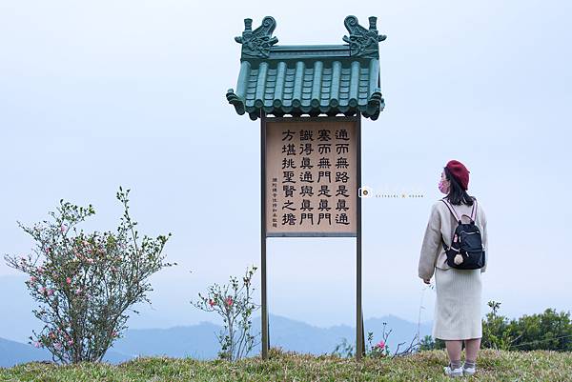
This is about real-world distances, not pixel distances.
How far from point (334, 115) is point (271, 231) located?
49.8 inches

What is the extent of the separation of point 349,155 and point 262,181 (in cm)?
87

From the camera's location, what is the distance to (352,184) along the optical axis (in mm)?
7570

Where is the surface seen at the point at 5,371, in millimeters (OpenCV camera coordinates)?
(-2764, 1783, 7766)

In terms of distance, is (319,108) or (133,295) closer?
(319,108)

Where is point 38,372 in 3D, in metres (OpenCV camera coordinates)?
(-2.37, 1.75, 7.57)

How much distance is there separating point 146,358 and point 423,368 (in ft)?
9.07

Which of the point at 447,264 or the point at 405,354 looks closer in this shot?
the point at 447,264

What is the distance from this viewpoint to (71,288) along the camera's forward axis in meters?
8.65

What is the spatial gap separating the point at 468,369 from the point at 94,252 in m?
4.20

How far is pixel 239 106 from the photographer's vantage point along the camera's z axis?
286 inches

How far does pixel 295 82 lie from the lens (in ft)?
24.5

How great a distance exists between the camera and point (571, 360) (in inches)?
321

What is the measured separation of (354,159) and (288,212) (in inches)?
32.0

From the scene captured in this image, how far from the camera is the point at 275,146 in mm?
7656

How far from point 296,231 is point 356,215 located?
23.0 inches

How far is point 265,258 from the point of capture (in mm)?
7508

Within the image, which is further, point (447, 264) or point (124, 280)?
point (124, 280)

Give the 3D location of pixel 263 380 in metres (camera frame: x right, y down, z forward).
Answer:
(-0.19, 1.65, 6.86)

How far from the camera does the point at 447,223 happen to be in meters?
6.77

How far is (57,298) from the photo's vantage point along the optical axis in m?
8.73
